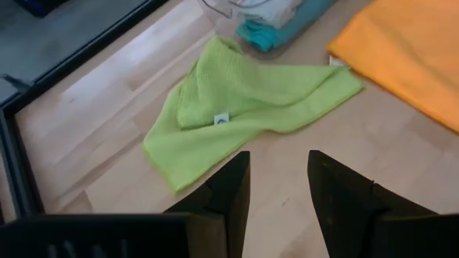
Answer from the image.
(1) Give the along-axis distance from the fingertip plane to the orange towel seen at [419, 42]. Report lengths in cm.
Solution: Approximately 25.8cm.
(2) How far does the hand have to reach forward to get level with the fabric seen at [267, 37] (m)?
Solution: Approximately 0.281m.
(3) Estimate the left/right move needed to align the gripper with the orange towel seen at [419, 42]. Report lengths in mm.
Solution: Right by 214mm.
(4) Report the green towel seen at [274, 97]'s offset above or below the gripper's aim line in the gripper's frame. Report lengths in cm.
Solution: Down by 3.0cm.
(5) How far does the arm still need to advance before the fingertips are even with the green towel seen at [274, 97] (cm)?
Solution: Approximately 22.5cm.
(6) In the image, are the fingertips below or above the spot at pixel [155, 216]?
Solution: Above.
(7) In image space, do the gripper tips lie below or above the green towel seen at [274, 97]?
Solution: Below.
